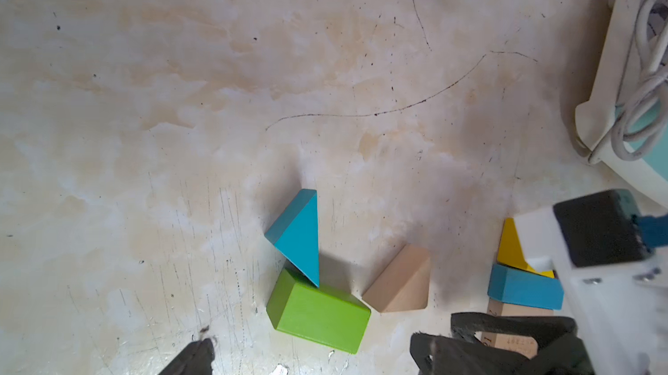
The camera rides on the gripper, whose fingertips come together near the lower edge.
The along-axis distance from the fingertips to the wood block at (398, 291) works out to 9.7 cm.
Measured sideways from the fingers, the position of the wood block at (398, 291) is 5.9 cm right.
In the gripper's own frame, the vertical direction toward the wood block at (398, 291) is down.
